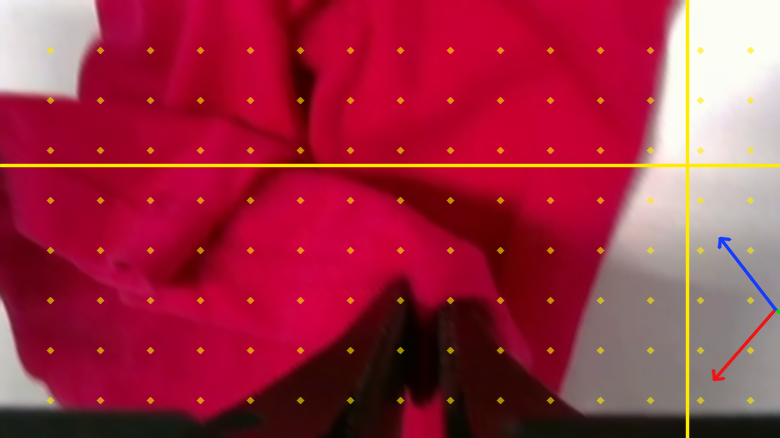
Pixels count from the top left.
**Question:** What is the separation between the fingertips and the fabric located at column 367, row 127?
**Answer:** 6.3 cm

